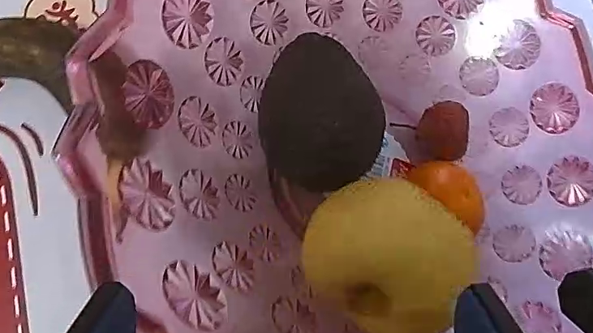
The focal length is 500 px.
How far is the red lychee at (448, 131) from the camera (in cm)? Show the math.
Physical size: about 2.7 cm
Endpoints: (416, 129), (468, 133)
Size in the image = sqrt((468 - 416)^2 + (133 - 129)^2) = 52 px
Distance = focal length * physical size / size in the image = 500 * 2.7 / 52 = 26.0 cm
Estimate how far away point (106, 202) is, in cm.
16.2
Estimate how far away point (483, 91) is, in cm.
27.1
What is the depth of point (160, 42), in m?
0.205
